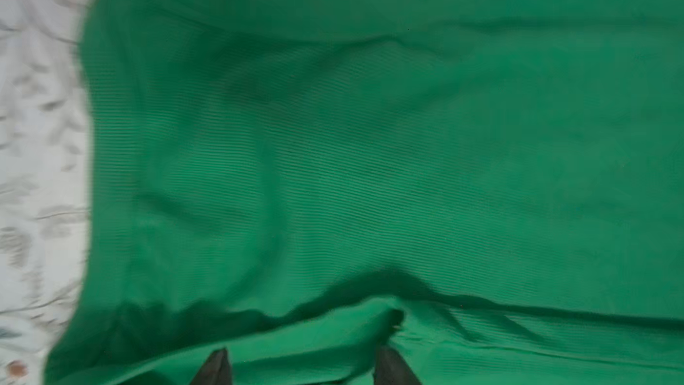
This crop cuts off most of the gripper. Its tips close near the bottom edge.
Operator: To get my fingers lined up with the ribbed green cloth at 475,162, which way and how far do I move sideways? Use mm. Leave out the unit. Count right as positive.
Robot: +92
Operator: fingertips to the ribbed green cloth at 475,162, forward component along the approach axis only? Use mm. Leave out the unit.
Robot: 97
